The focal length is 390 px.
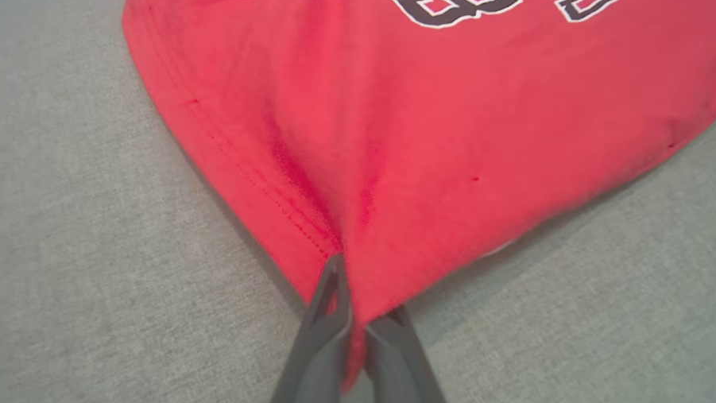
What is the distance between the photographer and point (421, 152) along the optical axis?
14.4 cm

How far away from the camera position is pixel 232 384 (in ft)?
0.378

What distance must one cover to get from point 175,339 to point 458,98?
0.137 m

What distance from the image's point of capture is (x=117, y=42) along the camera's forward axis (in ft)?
0.673

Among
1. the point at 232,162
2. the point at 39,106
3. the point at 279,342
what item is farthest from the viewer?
the point at 39,106

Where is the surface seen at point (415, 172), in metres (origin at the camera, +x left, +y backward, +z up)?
(-0.019, -0.137, 0.010)

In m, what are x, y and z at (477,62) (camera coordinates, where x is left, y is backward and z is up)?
(-0.054, -0.179, 0.063)

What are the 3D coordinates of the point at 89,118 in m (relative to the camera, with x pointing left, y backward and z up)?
(0.118, -0.171, 0.036)

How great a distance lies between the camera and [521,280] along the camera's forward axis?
138 millimetres

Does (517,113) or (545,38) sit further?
(545,38)

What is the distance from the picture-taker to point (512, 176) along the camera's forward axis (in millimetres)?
143

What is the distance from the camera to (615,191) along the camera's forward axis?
156 millimetres

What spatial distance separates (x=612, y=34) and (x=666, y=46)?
0.025 m

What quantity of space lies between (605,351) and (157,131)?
190 millimetres

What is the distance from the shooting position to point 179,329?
0.400ft

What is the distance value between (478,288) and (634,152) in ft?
0.292

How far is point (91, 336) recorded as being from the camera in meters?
0.119

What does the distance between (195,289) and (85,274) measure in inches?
1.50

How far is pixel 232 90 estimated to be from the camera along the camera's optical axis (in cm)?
16.6

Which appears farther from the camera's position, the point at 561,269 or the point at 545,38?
the point at 545,38

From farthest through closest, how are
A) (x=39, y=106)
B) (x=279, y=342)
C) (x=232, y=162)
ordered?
(x=39, y=106), (x=232, y=162), (x=279, y=342)

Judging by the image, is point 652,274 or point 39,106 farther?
point 39,106

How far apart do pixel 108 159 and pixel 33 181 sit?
0.029 metres
